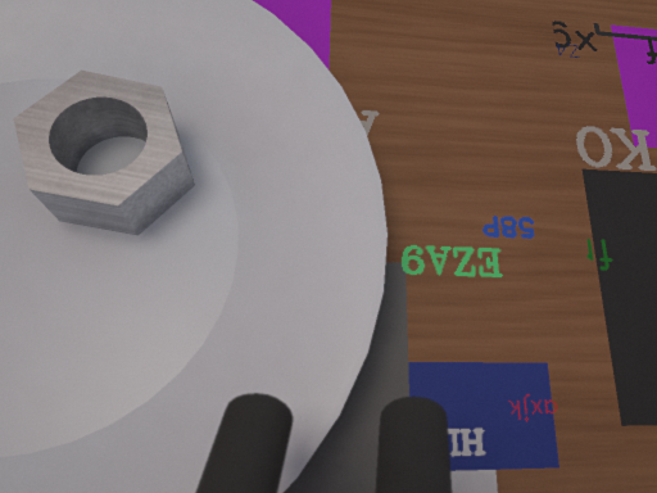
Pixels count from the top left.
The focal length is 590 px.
Is the nut within a radius of 2 inches around the gripper fingertips? Write 1 for yes and 0 for no.
0
Is the plate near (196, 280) within a radius of 1.7 inches around the gripper fingertips? Write 1 for yes and 0 for no.
0
